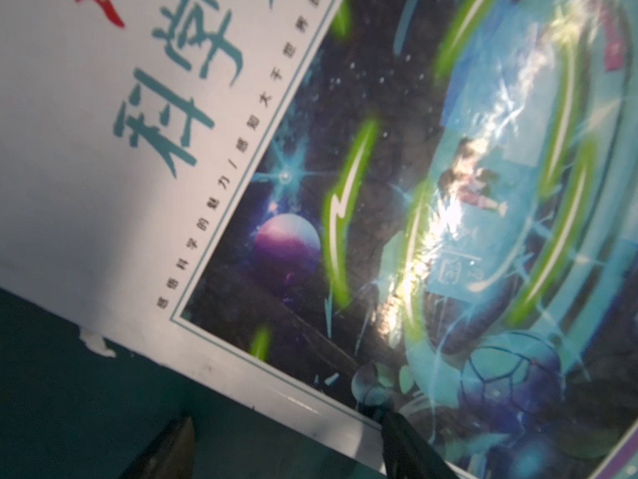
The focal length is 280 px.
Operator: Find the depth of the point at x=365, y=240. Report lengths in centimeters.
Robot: 8.4 cm.
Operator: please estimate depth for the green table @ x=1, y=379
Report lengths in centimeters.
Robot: 7.5 cm.
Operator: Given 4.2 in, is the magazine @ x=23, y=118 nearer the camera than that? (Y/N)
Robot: Y.
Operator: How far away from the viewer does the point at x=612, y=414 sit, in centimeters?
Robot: 10.9 cm.
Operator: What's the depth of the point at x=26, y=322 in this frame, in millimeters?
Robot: 74 mm.
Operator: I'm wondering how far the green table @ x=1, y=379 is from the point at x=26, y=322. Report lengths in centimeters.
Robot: 2.0 cm.
